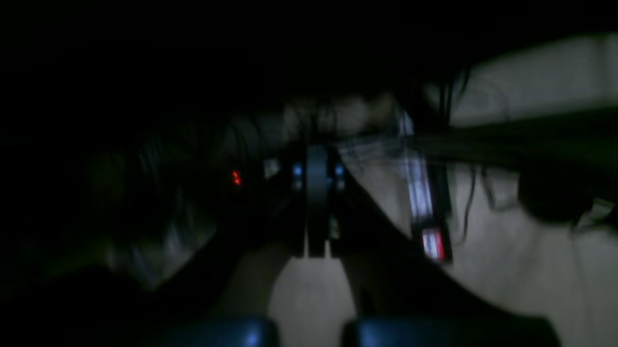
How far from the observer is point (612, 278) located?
1.247 feet

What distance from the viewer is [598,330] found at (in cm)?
39.3
